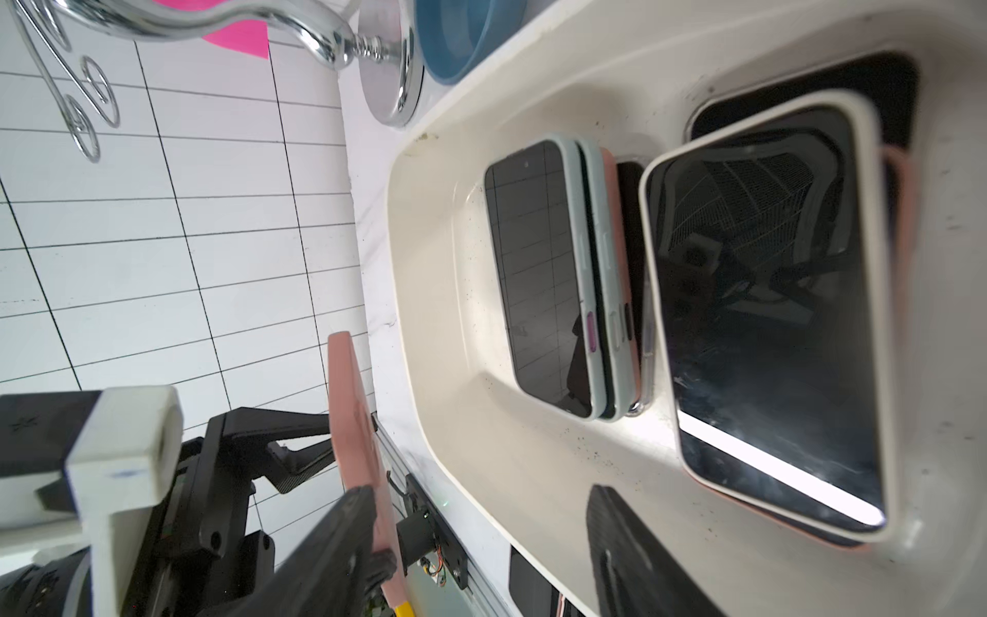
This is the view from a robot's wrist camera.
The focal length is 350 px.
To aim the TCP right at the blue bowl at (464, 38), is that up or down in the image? Up.
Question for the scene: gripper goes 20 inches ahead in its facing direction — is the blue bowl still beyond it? No.
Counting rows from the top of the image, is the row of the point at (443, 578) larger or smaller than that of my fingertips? Larger.
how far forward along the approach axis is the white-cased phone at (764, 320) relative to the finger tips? 2.3 inches.
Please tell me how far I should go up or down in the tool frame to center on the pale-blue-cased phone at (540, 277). Up 0.4 inches.
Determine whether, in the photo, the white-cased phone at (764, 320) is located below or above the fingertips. Above.
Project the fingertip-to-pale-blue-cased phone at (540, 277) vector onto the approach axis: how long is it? 5.3 inches.
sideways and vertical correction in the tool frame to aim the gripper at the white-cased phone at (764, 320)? Right 4.4 inches and up 0.9 inches.
